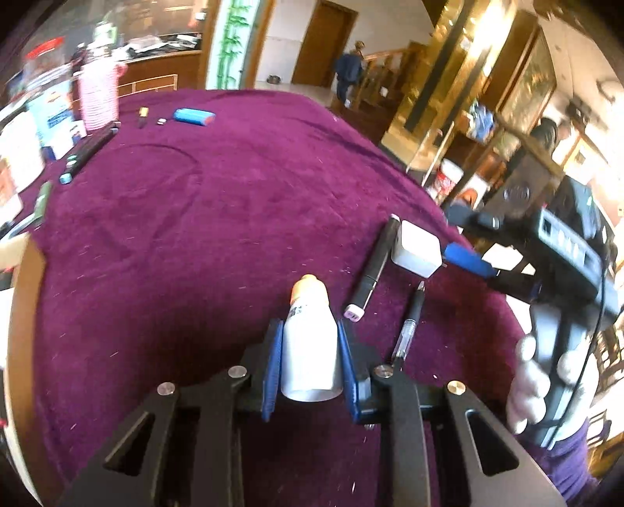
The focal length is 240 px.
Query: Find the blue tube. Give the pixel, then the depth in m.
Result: (194, 117), 0.315 metres
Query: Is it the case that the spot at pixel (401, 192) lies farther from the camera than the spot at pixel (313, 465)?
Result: yes
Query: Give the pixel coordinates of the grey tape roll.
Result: I can't find the grey tape roll in this picture.
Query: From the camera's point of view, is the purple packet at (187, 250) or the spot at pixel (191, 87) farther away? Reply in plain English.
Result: I don't see any purple packet in this image.
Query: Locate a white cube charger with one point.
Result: (415, 249)
